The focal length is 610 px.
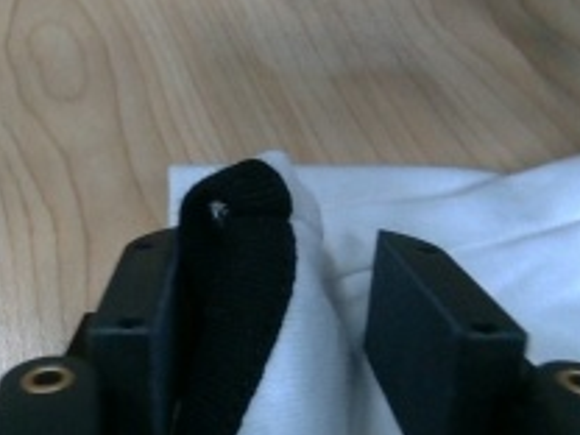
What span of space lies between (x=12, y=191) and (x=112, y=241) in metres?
0.024

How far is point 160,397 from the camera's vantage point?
0.068m

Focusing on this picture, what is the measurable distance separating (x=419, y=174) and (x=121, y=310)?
82mm

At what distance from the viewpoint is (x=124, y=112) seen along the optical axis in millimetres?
131

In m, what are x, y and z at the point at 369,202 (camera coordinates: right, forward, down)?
(0.015, 0.124, -0.003)

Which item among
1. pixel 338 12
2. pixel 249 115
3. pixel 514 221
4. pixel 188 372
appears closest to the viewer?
pixel 188 372

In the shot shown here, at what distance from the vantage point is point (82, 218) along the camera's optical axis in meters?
0.117

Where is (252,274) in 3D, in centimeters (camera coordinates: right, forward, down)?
(-0.5, 8.1, 0.8)

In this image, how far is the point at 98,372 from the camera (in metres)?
0.065

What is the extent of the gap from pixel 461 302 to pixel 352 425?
2.7 centimetres

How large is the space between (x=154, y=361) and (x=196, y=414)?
0.036 feet

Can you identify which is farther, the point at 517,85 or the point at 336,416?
the point at 517,85

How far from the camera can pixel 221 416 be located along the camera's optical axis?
72 mm

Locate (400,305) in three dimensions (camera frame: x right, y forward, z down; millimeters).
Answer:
(15, 85, 12)

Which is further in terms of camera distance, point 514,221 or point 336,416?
point 514,221

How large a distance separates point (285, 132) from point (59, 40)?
0.189 ft

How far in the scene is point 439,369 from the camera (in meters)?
0.073

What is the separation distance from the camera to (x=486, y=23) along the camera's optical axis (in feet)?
0.535

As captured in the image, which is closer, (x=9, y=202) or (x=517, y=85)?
(x=9, y=202)

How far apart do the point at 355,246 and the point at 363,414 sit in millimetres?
29

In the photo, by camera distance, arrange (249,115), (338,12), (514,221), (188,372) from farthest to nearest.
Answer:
(338,12)
(249,115)
(514,221)
(188,372)

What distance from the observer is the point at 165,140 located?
0.130 metres

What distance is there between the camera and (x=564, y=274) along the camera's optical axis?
0.359 feet
